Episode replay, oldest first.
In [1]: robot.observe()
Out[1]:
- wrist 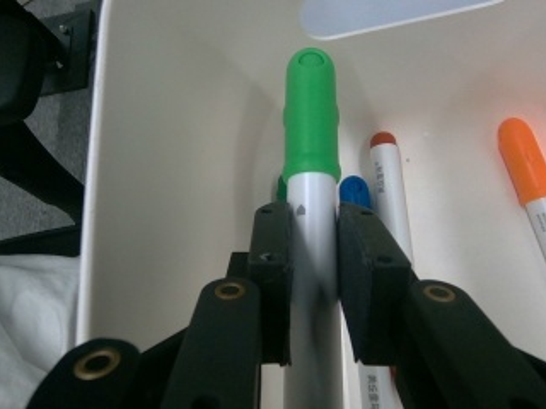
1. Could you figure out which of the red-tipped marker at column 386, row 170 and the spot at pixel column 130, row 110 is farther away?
the red-tipped marker at column 386, row 170
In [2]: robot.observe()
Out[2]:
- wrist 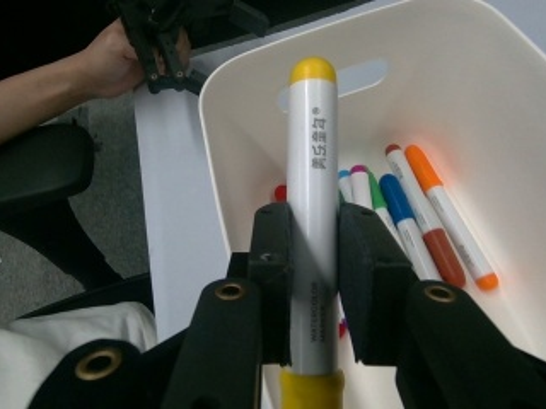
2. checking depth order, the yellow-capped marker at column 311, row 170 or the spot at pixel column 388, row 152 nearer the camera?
the yellow-capped marker at column 311, row 170
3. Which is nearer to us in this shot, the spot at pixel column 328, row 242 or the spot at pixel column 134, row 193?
the spot at pixel column 328, row 242
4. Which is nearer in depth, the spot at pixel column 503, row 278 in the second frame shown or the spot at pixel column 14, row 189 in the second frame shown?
the spot at pixel column 503, row 278 in the second frame shown
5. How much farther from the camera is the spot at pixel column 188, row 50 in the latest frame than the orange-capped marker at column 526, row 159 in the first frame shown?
7.1 inches
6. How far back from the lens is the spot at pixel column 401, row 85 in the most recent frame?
11.0 inches
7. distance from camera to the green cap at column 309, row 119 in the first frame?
4.4 inches
